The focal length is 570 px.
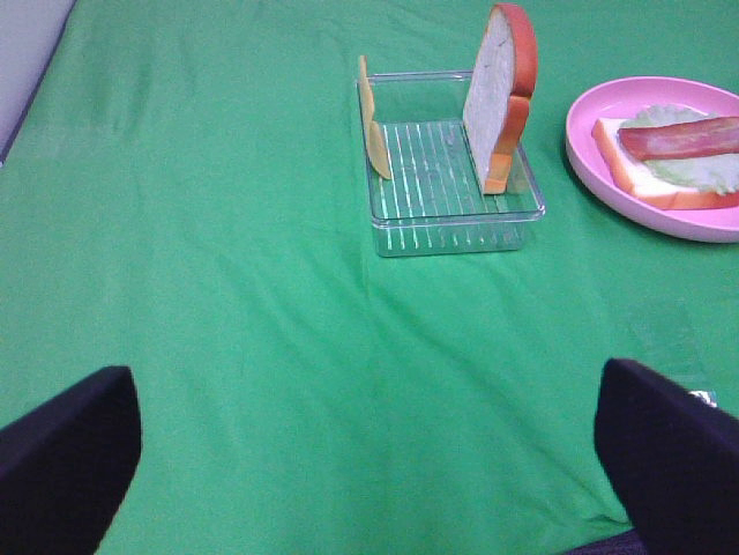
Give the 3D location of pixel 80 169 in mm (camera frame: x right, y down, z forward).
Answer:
(-260, -75, 520)

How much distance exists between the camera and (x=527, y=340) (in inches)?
16.26

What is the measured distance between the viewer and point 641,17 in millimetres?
708

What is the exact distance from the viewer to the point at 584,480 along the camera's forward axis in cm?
35.1

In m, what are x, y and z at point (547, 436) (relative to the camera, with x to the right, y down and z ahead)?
(0.116, 0.118, 0.368)

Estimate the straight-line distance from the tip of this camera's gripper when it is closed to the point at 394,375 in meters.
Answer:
0.279

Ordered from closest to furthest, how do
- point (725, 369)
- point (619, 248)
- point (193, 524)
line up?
point (193, 524) < point (725, 369) < point (619, 248)

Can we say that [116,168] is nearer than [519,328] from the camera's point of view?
No

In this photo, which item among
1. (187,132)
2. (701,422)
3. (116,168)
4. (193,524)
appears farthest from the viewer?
(187,132)

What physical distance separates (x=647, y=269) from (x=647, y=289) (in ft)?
0.067

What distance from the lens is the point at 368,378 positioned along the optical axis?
39.2cm

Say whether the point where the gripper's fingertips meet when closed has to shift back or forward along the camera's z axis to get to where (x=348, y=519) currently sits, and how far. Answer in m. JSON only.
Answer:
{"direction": "forward", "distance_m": 0.214}

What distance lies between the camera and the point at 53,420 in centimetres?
9.3

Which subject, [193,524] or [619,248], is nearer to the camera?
[193,524]

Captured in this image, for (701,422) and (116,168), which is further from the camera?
(116,168)

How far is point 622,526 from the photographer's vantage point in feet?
1.099

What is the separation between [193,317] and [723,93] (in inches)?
20.94

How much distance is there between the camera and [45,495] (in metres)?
0.088

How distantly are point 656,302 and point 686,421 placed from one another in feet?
1.259

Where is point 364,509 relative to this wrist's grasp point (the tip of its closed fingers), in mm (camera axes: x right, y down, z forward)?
(-2, 120, 218)

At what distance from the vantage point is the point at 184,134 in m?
0.554

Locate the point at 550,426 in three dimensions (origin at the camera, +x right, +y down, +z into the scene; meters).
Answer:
(0.119, 0.113, 0.373)

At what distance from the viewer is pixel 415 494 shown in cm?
34.4

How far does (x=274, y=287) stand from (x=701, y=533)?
37.3 cm

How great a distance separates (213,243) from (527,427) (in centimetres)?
27.7

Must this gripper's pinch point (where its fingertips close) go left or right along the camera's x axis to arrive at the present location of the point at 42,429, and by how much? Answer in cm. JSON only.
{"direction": "left", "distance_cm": 5.1}

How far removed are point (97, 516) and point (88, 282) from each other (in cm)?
37.6
